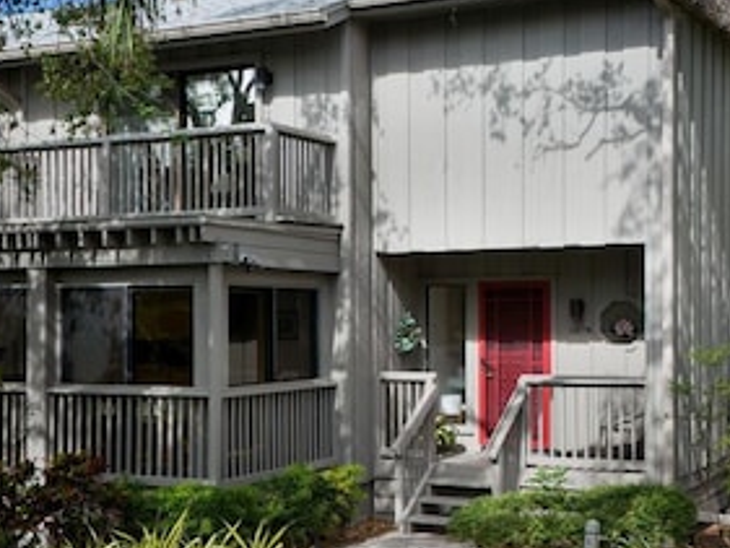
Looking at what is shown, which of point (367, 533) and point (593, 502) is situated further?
point (367, 533)

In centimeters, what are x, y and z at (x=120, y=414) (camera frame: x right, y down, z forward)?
(-275, 159, 1219)

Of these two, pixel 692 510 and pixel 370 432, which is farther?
pixel 370 432

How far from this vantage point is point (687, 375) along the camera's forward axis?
11.8 meters

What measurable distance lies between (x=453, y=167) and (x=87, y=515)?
5.78 metres

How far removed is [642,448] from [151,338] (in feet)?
19.4

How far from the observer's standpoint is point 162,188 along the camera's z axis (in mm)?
12692

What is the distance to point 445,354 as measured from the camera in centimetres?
1392

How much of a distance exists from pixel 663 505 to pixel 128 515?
5.01 meters

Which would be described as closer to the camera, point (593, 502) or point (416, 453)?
point (593, 502)

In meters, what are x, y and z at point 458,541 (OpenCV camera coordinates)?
(1.02, 2.91, 11.46)

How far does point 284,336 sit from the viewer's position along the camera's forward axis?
1308 centimetres

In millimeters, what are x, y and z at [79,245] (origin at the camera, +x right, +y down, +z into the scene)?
(-3232, -312, 12386)

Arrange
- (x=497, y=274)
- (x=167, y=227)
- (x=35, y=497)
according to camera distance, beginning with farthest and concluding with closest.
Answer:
(x=497, y=274)
(x=167, y=227)
(x=35, y=497)

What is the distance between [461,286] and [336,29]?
141 inches

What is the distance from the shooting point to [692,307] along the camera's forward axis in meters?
12.0

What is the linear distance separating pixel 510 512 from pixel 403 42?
20.2 feet

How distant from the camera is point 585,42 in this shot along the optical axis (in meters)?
12.0

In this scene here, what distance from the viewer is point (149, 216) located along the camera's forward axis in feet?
38.4

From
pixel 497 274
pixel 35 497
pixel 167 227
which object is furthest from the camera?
pixel 497 274

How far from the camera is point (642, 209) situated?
11560 mm

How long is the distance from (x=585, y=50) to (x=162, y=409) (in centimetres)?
618

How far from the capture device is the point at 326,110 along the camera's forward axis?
1317 centimetres
